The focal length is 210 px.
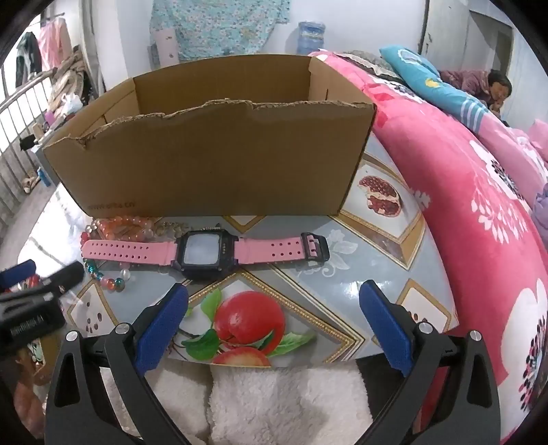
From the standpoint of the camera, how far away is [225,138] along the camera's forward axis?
0.146m

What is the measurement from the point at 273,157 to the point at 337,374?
17.7 centimetres

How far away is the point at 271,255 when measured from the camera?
0.555ft

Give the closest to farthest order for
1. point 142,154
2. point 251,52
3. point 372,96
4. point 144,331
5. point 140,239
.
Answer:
1. point 144,331
2. point 142,154
3. point 140,239
4. point 372,96
5. point 251,52

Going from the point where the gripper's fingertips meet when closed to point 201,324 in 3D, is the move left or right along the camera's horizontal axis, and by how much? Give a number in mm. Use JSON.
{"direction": "left", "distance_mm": 55}

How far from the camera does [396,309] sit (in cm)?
7.6

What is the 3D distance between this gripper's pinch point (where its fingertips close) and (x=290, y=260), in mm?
48

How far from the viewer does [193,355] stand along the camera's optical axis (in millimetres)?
127

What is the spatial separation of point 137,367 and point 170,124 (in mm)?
149

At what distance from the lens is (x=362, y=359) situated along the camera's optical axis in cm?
12.8

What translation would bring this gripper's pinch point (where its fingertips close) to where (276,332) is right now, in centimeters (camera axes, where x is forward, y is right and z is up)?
(0.7, 0.1, -3.9)

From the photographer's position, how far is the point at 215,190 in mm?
185

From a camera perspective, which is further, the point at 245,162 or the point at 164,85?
the point at 164,85

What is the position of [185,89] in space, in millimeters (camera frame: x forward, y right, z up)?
(276, -145, 229)

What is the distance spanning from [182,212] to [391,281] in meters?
0.213

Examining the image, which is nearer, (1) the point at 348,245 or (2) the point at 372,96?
(1) the point at 348,245

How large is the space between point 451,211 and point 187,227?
33.9 centimetres

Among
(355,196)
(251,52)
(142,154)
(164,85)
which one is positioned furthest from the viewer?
(251,52)

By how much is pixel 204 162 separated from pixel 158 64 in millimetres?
2236

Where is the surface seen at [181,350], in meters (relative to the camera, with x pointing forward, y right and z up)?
(0.129, -0.069, -0.095)

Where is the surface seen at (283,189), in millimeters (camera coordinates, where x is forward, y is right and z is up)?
(189, 10, 33)

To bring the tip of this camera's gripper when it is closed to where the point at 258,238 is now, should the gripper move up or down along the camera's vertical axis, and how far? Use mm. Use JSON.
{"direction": "up", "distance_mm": 26}

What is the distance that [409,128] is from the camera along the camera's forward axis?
0.302m

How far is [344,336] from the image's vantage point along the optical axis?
0.456ft

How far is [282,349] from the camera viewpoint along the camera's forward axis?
0.434 ft

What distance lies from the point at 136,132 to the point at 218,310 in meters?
0.151
